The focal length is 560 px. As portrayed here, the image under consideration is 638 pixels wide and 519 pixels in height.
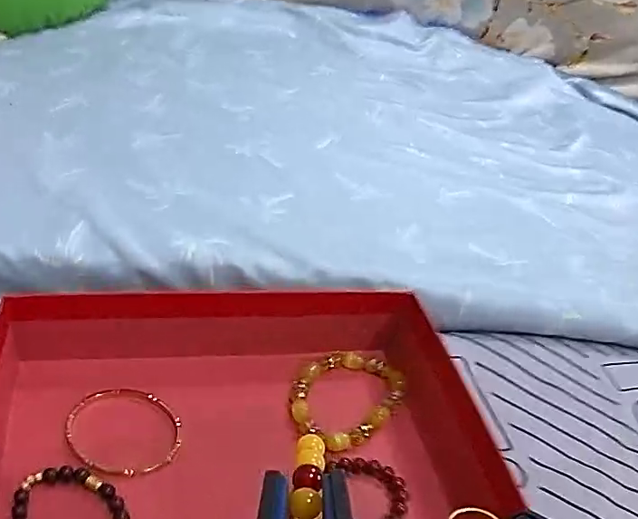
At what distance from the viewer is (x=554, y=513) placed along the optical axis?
268mm

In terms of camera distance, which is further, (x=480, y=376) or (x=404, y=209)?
(x=404, y=209)

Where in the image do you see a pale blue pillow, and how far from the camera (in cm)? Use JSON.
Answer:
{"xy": [304, 152], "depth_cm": 49.2}

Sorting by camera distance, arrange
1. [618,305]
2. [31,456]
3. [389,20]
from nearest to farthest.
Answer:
[31,456]
[618,305]
[389,20]

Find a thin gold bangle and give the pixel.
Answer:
[123,433]

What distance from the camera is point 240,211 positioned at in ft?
1.290

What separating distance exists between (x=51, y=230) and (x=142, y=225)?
0.061 m

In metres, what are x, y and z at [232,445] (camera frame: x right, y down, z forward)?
(-0.045, 0.095, 0.272)

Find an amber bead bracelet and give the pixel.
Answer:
(349, 392)

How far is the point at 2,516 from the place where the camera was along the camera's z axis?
0.679ft

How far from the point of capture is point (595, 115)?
94.3 cm

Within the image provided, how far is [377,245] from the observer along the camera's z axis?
1.297 ft

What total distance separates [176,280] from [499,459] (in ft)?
0.696

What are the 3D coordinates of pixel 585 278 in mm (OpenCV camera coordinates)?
(223, 10, 430)

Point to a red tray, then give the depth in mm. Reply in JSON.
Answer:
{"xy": [204, 320], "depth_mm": 304}

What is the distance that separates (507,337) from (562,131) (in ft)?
1.734

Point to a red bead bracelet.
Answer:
(391,485)

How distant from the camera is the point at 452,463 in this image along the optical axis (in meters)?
0.273

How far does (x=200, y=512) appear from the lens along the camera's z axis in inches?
9.31

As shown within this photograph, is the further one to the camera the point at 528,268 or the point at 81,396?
the point at 528,268

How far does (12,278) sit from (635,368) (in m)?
0.467

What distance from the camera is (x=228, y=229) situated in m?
0.371
